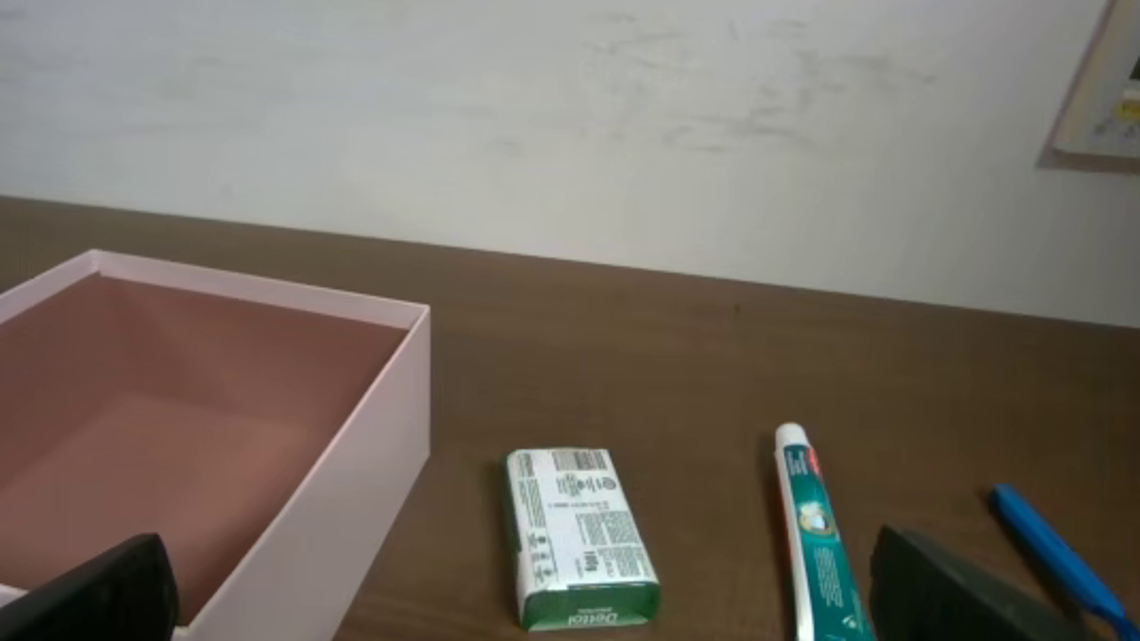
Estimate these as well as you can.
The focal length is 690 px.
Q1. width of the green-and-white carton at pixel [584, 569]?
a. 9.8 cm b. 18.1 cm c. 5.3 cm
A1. c

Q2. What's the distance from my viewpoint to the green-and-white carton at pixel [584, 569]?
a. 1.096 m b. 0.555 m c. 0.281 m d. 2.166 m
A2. c

